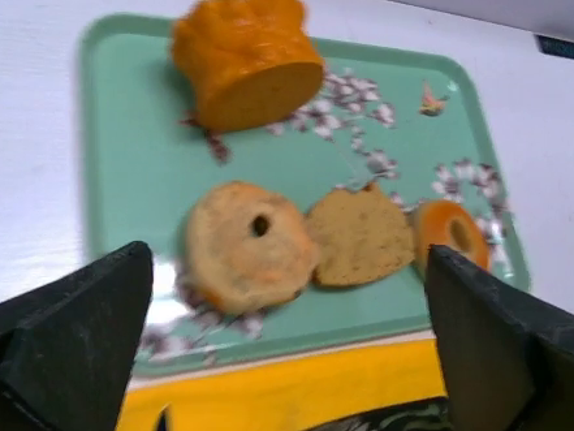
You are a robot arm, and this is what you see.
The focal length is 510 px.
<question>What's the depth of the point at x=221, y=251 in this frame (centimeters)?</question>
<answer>38.0 centimeters from the camera.</answer>
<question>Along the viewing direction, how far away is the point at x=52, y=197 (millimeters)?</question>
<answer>The point at x=52, y=197 sits about 395 millimeters away.</answer>
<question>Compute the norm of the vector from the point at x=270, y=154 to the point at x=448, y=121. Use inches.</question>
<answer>Around 9.6 inches.</answer>
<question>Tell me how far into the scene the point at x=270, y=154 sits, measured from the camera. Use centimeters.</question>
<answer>48.0 centimeters from the camera.</answer>
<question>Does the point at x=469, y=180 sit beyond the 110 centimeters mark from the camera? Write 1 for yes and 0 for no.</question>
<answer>0</answer>
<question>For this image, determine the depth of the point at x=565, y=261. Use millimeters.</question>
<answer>I'd say 608 millimeters.</answer>
